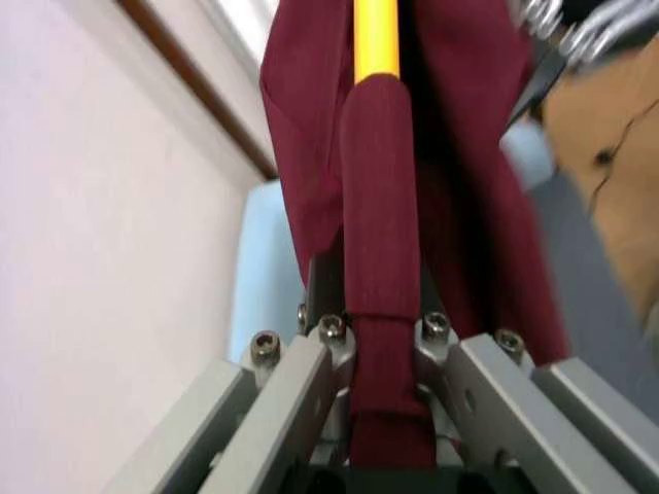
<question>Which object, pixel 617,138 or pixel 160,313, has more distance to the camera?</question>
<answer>Pixel 617,138.</answer>
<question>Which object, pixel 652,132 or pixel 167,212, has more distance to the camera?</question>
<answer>Pixel 652,132.</answer>
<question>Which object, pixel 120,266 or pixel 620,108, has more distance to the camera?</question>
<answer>Pixel 620,108.</answer>
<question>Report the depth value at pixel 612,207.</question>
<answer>Approximately 1068mm.</answer>
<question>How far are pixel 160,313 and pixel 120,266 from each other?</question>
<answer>Approximately 91mm.</answer>
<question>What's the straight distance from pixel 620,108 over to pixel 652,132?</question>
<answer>Approximately 116mm.</answer>
